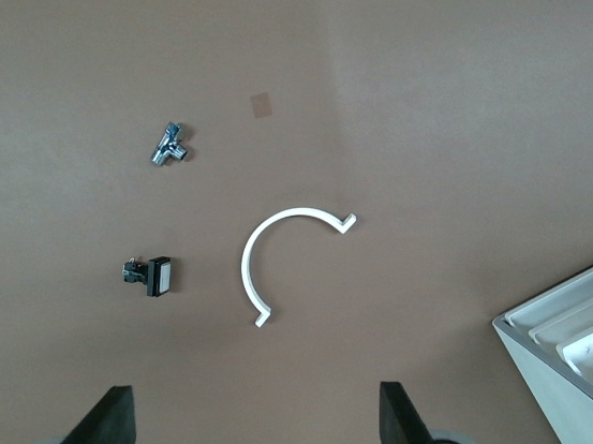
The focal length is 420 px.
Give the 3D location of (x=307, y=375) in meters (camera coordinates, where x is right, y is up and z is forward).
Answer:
(0.015, -0.221, 0.590)

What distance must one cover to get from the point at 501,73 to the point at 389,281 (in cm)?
30.7

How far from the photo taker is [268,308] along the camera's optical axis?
0.572 metres

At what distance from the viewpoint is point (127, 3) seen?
0.543 m

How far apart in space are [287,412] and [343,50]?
1.664 feet

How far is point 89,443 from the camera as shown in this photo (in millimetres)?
113

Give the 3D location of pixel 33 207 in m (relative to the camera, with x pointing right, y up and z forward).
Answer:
(-0.370, 0.020, 0.572)

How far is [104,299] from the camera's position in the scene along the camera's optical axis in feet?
1.914

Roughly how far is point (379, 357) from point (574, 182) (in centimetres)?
35.1

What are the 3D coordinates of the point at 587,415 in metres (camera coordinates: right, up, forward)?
(0.284, -0.189, 0.405)

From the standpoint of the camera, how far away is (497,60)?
1.783 ft

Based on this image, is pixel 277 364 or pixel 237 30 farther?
pixel 277 364

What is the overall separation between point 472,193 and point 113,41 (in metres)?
0.518

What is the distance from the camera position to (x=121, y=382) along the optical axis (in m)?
0.596

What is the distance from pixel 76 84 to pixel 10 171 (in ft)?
0.508

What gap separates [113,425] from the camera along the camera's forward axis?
128 mm

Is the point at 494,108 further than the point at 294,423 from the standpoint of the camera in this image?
No

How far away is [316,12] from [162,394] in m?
0.571

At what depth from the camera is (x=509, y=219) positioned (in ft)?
1.846

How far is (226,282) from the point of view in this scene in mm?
578

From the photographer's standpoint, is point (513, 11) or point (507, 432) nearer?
point (513, 11)
